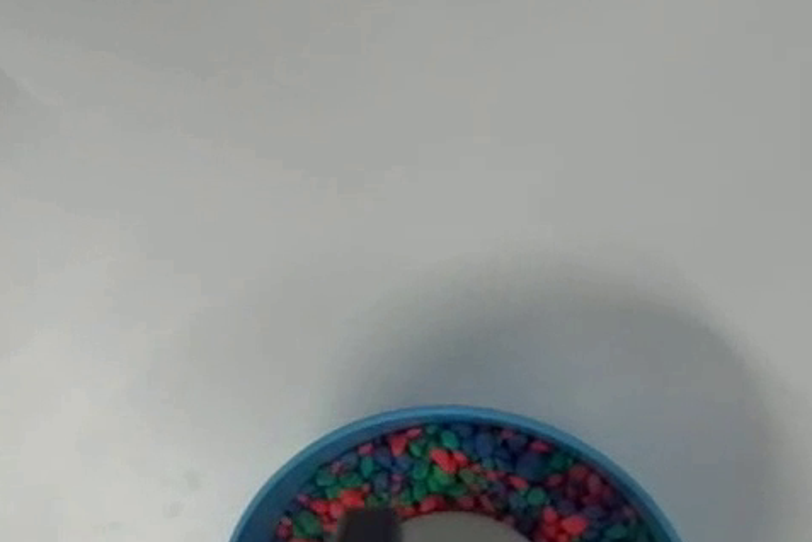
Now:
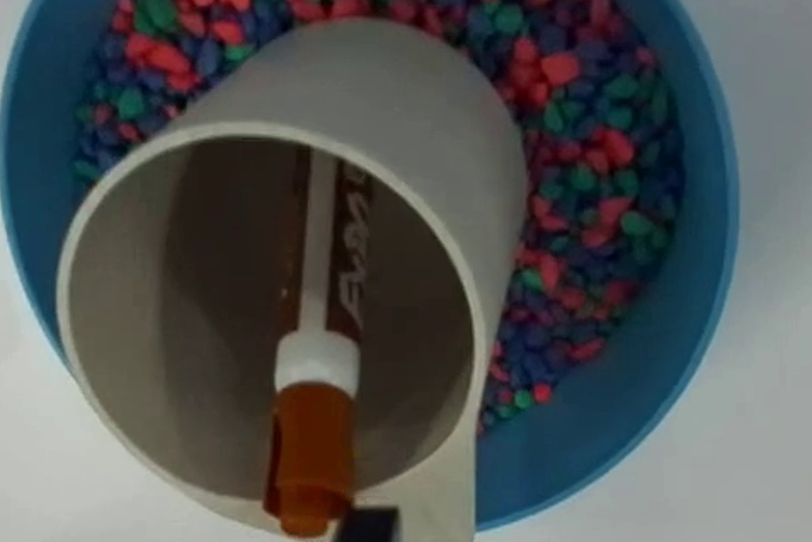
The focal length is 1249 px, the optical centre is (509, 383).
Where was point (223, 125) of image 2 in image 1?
out of view
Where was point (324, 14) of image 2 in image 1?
[415, 512]
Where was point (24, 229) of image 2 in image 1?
out of view
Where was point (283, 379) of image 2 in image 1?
out of view
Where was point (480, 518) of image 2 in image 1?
out of view
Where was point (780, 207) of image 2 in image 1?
out of view
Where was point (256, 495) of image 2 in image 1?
out of view
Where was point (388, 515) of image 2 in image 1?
on the gripper
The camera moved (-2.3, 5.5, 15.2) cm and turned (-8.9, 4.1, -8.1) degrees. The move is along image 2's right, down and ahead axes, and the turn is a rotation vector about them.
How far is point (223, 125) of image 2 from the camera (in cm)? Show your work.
Same point in image 1: out of view, so can't triangulate
Depth by eye ≈ 20.8 cm
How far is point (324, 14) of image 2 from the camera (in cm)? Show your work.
Same point in image 1: (415, 512)
Lens distortion: small
Without the rotation = (415, 512) rotated by (8.9, -4.1, 8.1) degrees = (321, 297)
Parallax in y = 297 - 14 = 283 px
Pixels from centre = 297 - 383 = -86 px
Depth = (focal length * move down - pixels from centre * move ahead) / parallax = (1249 * 5.5 - (-86) * 15.2) / 283 = (6869.5 - (-1307.2)) / 283 = 8176.7 / 283 = 28.9 cm
